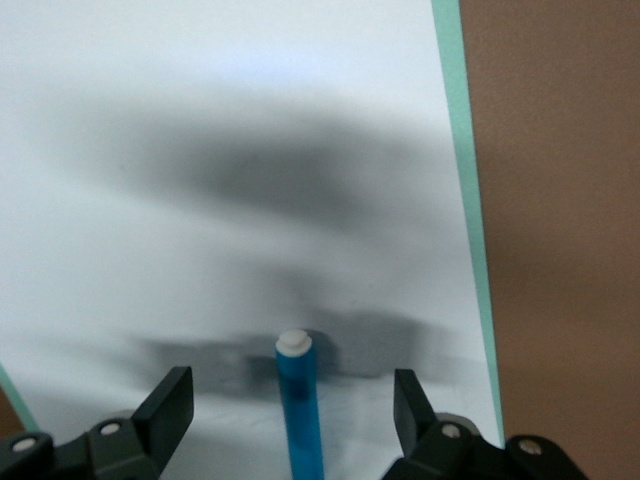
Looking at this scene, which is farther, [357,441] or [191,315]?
[357,441]

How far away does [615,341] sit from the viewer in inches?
6.99

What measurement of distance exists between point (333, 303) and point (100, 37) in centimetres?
13.2

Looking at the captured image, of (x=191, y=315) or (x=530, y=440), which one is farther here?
(x=191, y=315)

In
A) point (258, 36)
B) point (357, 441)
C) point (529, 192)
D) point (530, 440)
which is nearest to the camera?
point (530, 440)

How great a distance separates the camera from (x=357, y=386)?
17.8cm

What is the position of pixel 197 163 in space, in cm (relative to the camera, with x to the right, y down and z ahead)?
(-4.8, -3.0, 14.7)

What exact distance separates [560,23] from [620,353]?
0.148m

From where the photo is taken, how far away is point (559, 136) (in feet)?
0.493

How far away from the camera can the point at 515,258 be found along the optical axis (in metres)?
0.164

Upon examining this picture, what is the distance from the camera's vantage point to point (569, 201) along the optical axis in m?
0.158

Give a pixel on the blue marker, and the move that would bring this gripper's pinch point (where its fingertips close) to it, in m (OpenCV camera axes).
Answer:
(300, 410), offset (0.001, 0.014, 0.004)

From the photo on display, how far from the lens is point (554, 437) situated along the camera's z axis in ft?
0.633

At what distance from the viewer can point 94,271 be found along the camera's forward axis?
0.520 ft

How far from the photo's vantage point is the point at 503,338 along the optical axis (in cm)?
17.5

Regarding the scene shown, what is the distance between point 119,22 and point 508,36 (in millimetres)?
138

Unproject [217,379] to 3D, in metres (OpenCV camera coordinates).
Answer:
(-0.048, 0.063, 0.175)

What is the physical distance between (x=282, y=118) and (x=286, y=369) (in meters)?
0.101
